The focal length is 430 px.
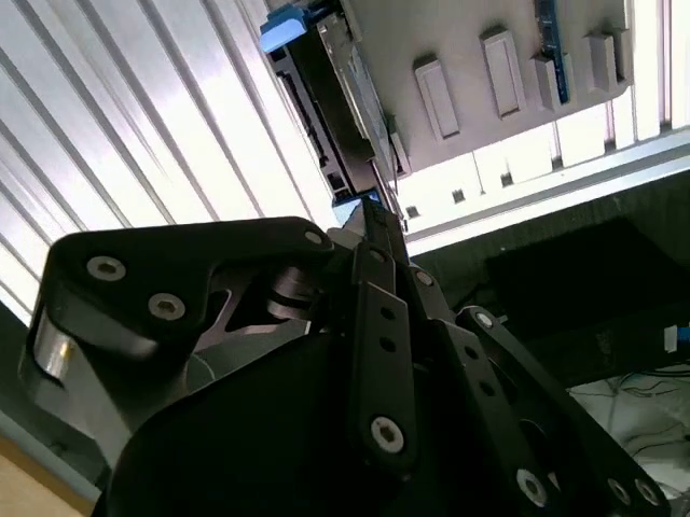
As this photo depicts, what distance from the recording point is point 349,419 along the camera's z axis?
0.210 ft

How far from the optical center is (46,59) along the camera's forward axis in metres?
0.303

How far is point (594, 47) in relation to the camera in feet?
0.894

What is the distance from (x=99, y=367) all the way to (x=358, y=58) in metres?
0.226

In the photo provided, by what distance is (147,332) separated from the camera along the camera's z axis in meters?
0.068

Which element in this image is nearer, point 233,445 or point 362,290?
point 233,445

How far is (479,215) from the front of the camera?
36.0cm

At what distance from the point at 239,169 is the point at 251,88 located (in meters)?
0.064

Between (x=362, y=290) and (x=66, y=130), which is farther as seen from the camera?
(x=66, y=130)

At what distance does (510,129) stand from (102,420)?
1.028 ft

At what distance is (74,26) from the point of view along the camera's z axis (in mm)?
292

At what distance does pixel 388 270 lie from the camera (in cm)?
11.5

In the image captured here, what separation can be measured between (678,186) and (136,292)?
143.9 centimetres

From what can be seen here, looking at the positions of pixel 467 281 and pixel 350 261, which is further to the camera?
pixel 467 281

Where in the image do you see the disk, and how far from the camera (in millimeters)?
(325, 108), 167 millimeters

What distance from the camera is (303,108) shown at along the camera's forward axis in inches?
6.64

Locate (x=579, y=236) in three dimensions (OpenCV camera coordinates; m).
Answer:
(0.673, -0.055, 1.210)

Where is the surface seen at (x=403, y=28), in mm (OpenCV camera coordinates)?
(39, -149, 277)
